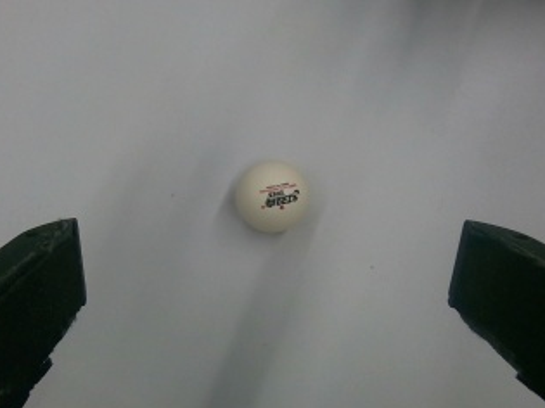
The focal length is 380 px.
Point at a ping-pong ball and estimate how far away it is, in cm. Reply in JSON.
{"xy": [272, 196], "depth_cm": 19.2}
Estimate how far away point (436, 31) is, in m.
0.264
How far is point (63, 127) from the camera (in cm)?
26.9
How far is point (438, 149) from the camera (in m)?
0.234
